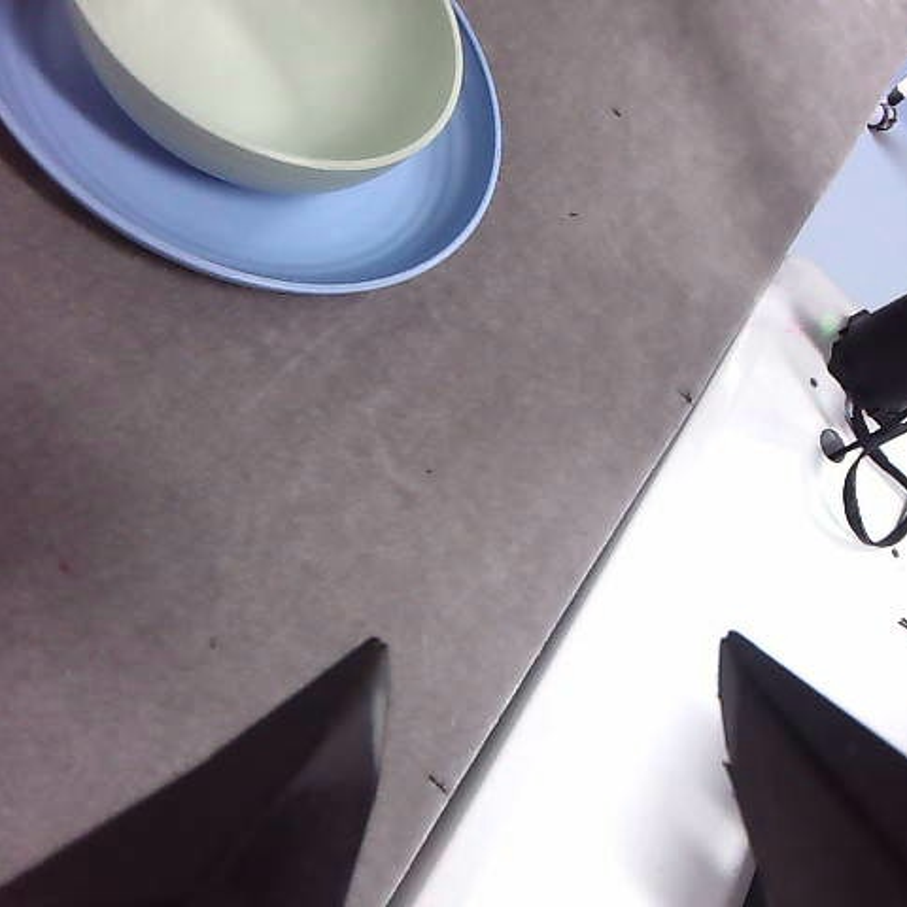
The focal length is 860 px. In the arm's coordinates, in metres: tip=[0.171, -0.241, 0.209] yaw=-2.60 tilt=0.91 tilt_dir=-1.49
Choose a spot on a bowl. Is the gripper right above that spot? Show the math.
Bowl: pixel (280, 78)
Going straight down, the gripper lands at: (263, 765)
Gap right in the image ≈ -0.033 m
Gap up in the image ≈ 0.259 m
Image right, in the arm's axes = (cos(yaw), sin(yaw)) = (cos(-2.60), sin(-2.60)) = (-0.857, -0.516)
Image up, in the arm's axes = (-sin(yaw), cos(yaw)) = (0.516, -0.857)
Move = gap right · image right + gap up · image up = -0.033 · (-0.857, -0.516) + 0.259 · (0.516, -0.857) = (0.162, -0.205) m
Goal = tip + move = (0.171, -0.241) + (0.162, -0.205) = (0.333, -0.446) m
Distance to move = √(0.162² + (-0.205)²) = 0.261 m
Lined up (within 0.02 m)? 0.261 ≥ 0.02, so no
